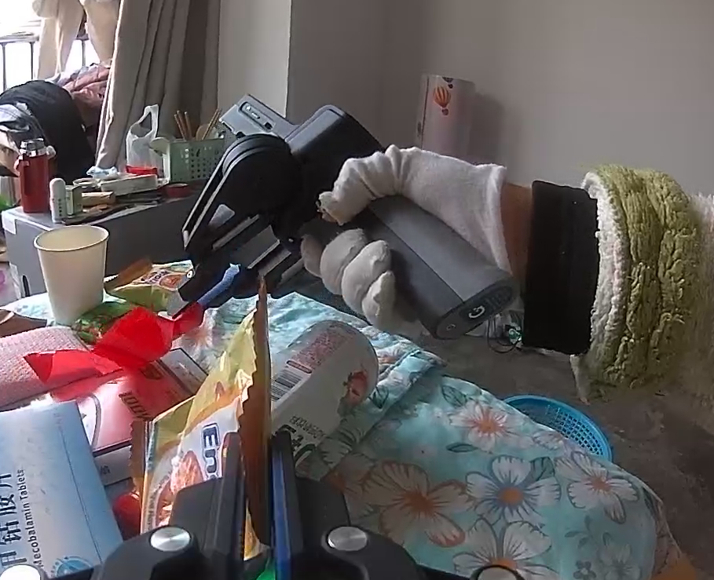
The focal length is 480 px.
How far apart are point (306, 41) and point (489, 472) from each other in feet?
4.393

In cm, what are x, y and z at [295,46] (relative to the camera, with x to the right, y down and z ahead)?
(-14.9, -71.3, 127.9)

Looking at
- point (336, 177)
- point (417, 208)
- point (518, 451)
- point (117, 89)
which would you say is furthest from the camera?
point (117, 89)

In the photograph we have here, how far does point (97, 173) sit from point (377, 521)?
1.212 metres

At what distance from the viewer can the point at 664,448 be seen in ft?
3.683

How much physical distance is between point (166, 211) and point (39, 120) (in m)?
0.622

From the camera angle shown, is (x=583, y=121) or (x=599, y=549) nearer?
(x=599, y=549)

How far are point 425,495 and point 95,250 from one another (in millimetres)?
347

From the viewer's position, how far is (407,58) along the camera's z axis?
1696 mm

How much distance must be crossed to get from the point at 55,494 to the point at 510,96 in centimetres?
175.2

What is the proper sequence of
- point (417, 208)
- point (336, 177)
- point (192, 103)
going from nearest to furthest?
point (417, 208) → point (336, 177) → point (192, 103)

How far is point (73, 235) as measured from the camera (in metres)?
0.410

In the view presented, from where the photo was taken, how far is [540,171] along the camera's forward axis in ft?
5.279

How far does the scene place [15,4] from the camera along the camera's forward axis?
1.570 meters

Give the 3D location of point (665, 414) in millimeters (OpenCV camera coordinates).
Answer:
(1010, 361, 1280)

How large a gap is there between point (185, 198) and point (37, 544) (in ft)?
3.861

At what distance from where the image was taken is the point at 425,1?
1585 millimetres

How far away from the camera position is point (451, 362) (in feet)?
4.587

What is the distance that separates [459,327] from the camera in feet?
0.680

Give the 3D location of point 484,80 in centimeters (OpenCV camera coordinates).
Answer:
(48.6, -75.3, 159.9)

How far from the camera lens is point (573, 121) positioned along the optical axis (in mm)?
1498

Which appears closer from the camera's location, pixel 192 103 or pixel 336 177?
pixel 336 177
